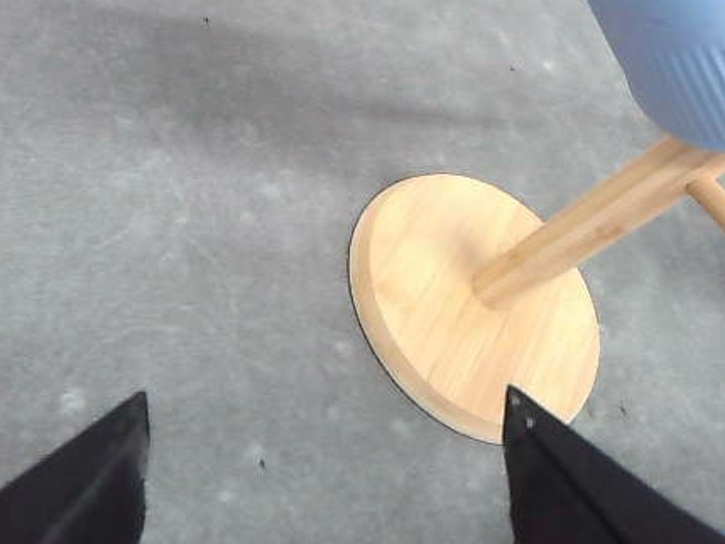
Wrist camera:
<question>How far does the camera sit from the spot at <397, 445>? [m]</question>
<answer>0.358</answer>
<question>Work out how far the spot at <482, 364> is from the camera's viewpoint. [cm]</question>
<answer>38.7</answer>
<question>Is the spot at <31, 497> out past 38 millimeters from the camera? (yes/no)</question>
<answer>yes</answer>
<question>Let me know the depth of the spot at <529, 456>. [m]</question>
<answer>0.113</answer>
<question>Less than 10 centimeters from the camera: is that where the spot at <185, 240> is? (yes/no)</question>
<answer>no</answer>
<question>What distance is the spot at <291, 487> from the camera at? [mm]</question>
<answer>324</answer>
